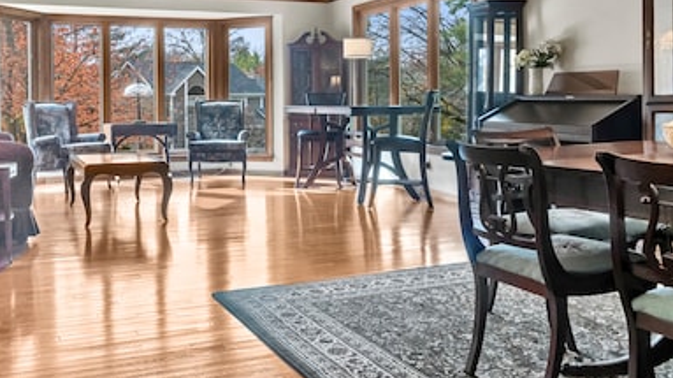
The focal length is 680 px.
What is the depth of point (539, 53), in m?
5.574
